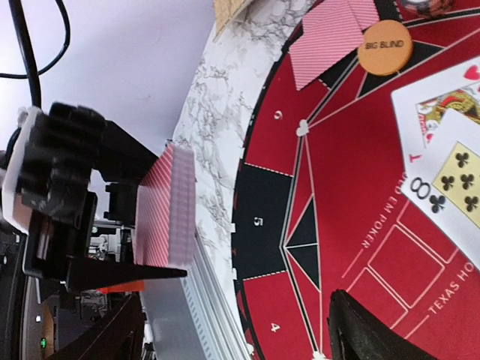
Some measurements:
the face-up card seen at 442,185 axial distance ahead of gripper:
4.3 centimetres
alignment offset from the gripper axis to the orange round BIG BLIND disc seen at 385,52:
Right: 11.3 centimetres and up: 10.4 centimetres
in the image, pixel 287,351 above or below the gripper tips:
Below
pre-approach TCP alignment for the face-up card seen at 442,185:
Right: 12.3 centimetres and up: 3.1 centimetres
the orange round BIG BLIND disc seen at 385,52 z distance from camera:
15.5 centimetres
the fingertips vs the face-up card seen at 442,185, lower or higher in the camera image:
Lower
